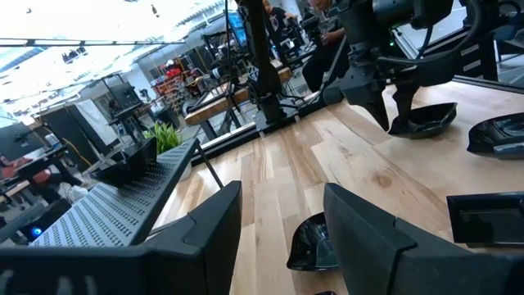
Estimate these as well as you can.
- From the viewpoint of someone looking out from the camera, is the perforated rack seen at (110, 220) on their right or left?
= left
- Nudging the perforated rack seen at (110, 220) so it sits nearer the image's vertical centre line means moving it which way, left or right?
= right
